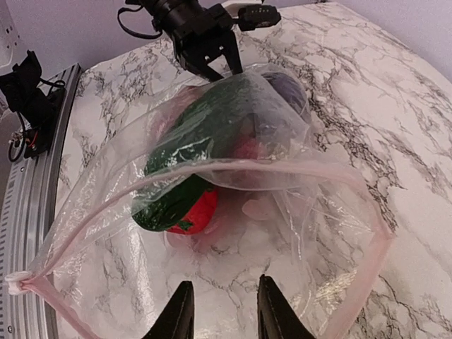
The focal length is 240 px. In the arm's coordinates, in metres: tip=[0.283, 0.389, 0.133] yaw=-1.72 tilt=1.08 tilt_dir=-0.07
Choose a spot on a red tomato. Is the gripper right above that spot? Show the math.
Red tomato: pixel (200, 215)
Where the gripper would land: (242, 305)
Offset right in the picture ≈ -0.029 m
Offset up in the picture ≈ 0.071 m
Picture right, in the arm's axes = (cos(yaw), sin(yaw)) = (cos(-1.72), sin(-1.72)) = (-0.149, -0.989)
Picture up, in the arm's axes = (-sin(yaw), cos(yaw)) = (0.989, -0.149)
Move = offset right × picture right + offset up × picture up = -0.029 × (-0.149, -0.989) + 0.071 × (0.989, -0.149) = (0.075, 0.018) m
New position = tip + move = (0.283, 0.389) + (0.075, 0.018) = (0.358, 0.407) m
Distance to move = √(0.075² + 0.018²) = 0.077 m
Lined up (within 0.02 m)? 0.077 ≥ 0.02, so no
